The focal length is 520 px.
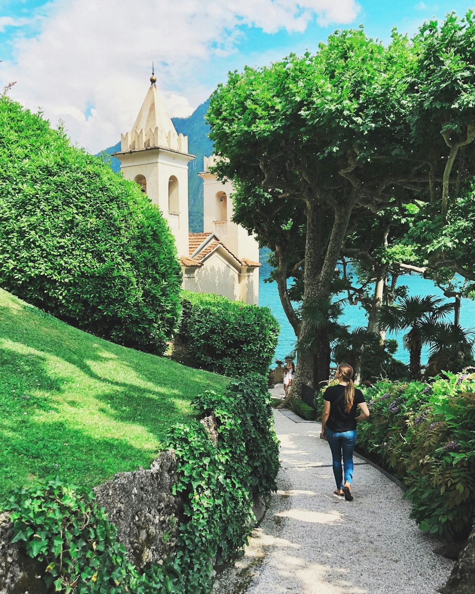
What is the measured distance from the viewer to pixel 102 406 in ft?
20.5

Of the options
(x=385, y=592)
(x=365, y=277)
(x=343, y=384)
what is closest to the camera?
(x=385, y=592)

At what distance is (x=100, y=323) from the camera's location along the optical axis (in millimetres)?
11367

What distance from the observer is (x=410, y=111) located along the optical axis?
14281mm

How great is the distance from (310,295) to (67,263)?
1127 centimetres

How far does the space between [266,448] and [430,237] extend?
862 centimetres

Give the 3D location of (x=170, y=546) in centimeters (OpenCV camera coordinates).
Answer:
(-59, 219, 459)

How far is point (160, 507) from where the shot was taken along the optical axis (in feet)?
14.9

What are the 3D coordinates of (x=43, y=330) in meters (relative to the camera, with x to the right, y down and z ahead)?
(-3.26, 0.57, 8.78)

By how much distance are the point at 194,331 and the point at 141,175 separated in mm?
11616

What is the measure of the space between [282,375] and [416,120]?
20.4 meters

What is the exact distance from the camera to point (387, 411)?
31.0 ft

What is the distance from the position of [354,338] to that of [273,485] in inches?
458

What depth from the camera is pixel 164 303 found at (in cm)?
1166

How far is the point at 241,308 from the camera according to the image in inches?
584

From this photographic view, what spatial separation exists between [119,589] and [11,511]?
0.97 meters

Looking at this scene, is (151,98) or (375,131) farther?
(151,98)

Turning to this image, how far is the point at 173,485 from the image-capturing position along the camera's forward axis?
15.7 feet

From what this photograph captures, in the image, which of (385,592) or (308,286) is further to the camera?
(308,286)

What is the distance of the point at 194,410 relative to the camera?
6566 millimetres

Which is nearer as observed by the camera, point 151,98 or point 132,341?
point 132,341

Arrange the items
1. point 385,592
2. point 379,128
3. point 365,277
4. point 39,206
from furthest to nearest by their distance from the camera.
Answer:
point 365,277, point 379,128, point 39,206, point 385,592

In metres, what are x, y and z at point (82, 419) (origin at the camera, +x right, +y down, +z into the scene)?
(-1.63, 1.29, 5.49)
